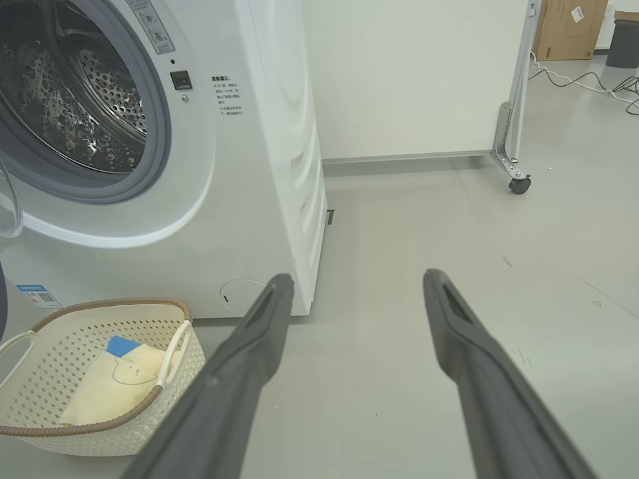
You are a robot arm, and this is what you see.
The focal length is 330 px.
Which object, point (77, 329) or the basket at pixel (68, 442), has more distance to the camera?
Point (77, 329)

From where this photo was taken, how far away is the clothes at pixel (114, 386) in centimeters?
50.9 cm

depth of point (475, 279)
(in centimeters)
69.9 cm

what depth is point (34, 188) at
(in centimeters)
55.9 cm

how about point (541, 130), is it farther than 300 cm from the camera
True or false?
False

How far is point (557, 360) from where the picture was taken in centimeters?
52.4 cm

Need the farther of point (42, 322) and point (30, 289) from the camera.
Point (30, 289)

